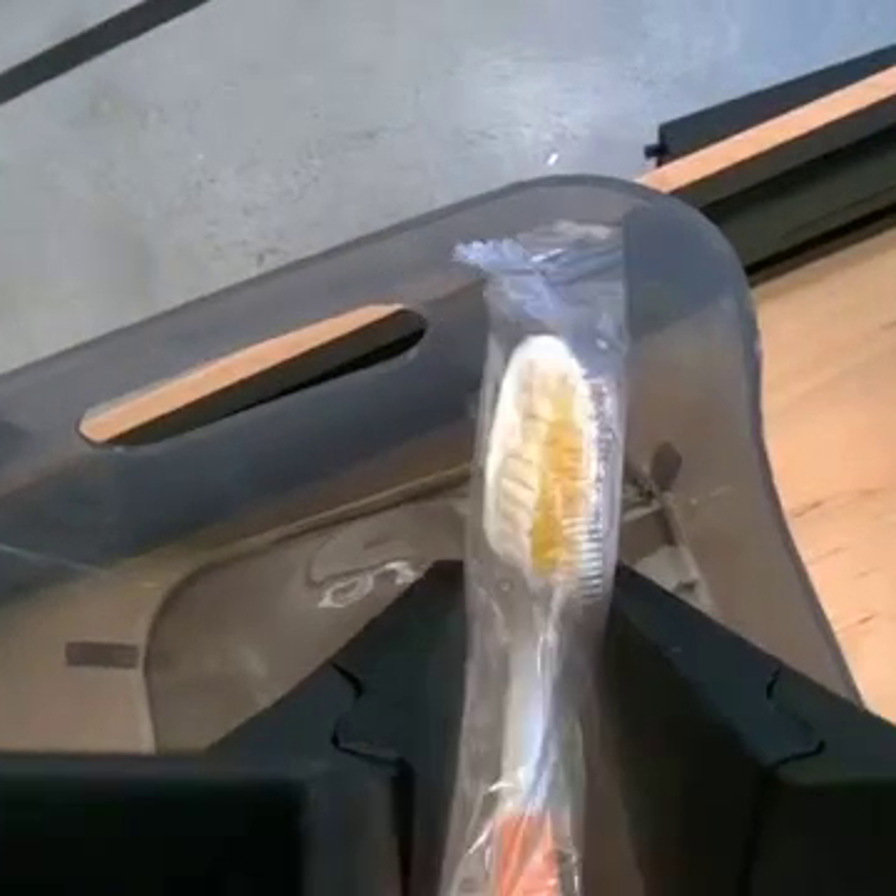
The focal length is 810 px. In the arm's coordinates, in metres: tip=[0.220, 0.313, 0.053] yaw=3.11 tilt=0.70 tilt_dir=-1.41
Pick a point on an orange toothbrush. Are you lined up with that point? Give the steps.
Orange toothbrush: pixel (536, 474)
Where the gripper would land if lowered straight down: (524, 596)
Error right in the image: about 0.003 m
Error up in the image: about 0.014 m
Image right, in the arm's axes = (cos(yaw), sin(yaw)) = (cos(3.11), sin(3.11)) = (-1.000, 0.032)
Image up, in the arm's axes = (-sin(yaw), cos(yaw)) = (-0.032, -1.000)
Move = error right * image right + error up * image up = 0.003 * (-1.000, 0.032) + 0.014 * (-0.032, -1.000) = (-0.003, -0.014) m
Goal = tip + move = (0.220, 0.313) + (-0.003, -0.014) = (0.217, 0.299) m
Length of the move = sqrt((-0.003)^2 + (-0.014)^2) = 0.014 m
Lined up (within 0.02 m)? 0.014 < 0.02, so yes
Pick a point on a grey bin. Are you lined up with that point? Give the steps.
Grey bin: pixel (245, 538)
Where the gripper would land if lowered straight down: (524, 596)
Error right in the image: about -0.067 m
Error up in the image: about 0.024 m
Image right, in the arm's axes = (cos(yaw), sin(yaw)) = (cos(3.11), sin(3.11)) = (-1.000, 0.032)
Image up, in the arm's axes = (-sin(yaw), cos(yaw)) = (-0.032, -1.000)
Move = error right * image right + error up * image up = -0.067 * (-1.000, 0.032) + 0.024 * (-0.032, -1.000) = (0.066, -0.026) m
Goal = tip + move = (0.220, 0.313) + (0.066, -0.026) = (0.286, 0.287) m
Length of the move = sqrt(0.066^2 + (-0.026)^2) = 0.071 m
Lined up (within 0.02 m)? 0.071 >= 0.02, so no
